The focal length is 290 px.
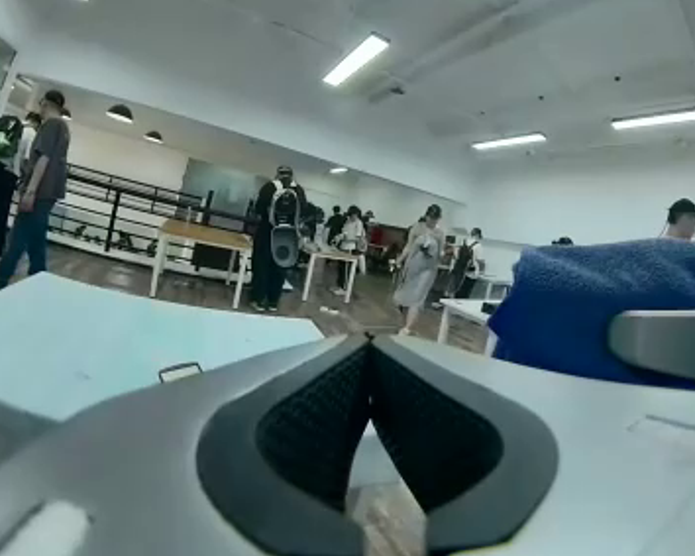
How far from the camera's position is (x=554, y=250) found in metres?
0.164

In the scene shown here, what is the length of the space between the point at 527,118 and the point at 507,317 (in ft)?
16.609

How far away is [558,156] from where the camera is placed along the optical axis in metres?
4.297

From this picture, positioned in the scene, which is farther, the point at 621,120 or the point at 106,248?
the point at 106,248

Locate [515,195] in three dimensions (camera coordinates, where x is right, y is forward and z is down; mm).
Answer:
(3293, 5119, -1476)

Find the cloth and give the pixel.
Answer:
[617,305]

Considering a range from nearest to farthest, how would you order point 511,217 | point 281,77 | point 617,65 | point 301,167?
point 617,65 < point 281,77 < point 511,217 < point 301,167

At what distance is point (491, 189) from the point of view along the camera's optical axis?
18.290 ft

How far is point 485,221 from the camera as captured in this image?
5.723 m

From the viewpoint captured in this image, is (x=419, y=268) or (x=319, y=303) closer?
(x=419, y=268)

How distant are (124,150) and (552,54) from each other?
8840 millimetres

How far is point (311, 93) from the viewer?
13.672 feet

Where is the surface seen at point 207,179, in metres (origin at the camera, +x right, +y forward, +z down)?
(-3.567, 6.819, -2.297)

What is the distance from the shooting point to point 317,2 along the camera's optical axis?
2492 millimetres

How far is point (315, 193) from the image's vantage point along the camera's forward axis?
6.702m

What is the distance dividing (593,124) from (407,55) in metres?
3.058

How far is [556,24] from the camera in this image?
1.795 m

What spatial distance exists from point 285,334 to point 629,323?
1.222 m
